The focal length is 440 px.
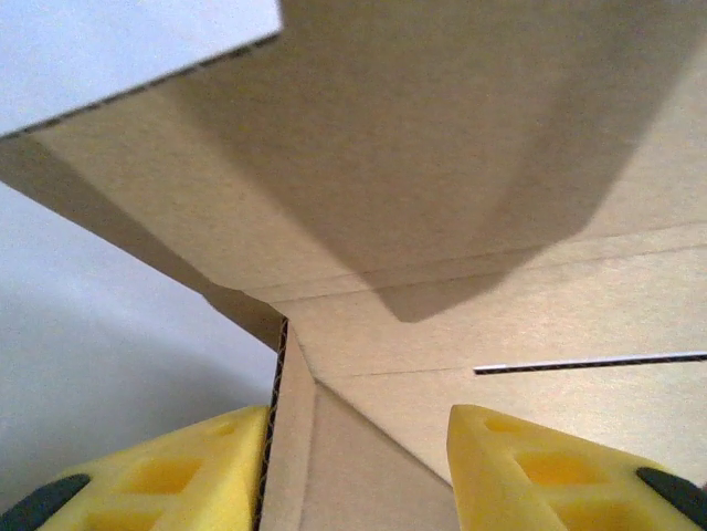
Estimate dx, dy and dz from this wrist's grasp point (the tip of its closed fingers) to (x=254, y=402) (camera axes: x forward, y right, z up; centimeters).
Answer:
(5.4, -3.5, -1.2)

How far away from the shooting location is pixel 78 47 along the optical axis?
113mm

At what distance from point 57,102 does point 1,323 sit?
0.181ft

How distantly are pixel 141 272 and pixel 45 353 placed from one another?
3.2cm

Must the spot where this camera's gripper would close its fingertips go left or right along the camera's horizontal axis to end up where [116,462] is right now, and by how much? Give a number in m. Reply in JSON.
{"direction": "left", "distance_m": 0.039}

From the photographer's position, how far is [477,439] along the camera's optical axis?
0.242ft

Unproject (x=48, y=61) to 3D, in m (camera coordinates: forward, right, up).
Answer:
(0.105, -0.074, 0.049)

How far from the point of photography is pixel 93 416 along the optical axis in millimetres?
97

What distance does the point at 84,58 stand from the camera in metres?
0.114

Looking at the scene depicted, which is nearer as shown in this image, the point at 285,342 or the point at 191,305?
the point at 285,342

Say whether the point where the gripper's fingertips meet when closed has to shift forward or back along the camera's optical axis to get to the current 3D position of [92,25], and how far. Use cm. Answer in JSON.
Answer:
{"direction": "forward", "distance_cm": 2.5}

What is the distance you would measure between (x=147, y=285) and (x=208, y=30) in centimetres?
10.9

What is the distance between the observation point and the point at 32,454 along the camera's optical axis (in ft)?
0.278

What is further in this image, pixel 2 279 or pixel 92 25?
pixel 92 25

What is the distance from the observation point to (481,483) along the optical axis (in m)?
0.071

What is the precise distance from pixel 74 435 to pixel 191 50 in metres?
0.130

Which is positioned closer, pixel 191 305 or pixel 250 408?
pixel 250 408

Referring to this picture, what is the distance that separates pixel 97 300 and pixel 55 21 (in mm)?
72

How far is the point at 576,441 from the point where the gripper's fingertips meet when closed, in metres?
0.042

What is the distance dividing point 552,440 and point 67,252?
0.108 m

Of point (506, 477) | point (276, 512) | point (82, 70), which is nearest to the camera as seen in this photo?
point (506, 477)

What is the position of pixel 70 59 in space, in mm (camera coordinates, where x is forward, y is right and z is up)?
(110, -73, 53)

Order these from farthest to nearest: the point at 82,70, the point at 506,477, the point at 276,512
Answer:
the point at 82,70
the point at 276,512
the point at 506,477

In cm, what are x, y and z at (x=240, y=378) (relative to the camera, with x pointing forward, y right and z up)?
(14.4, -3.8, -3.8)

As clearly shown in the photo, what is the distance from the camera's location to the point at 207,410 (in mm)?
128

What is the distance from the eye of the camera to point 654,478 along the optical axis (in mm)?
61

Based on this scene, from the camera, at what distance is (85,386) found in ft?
0.317
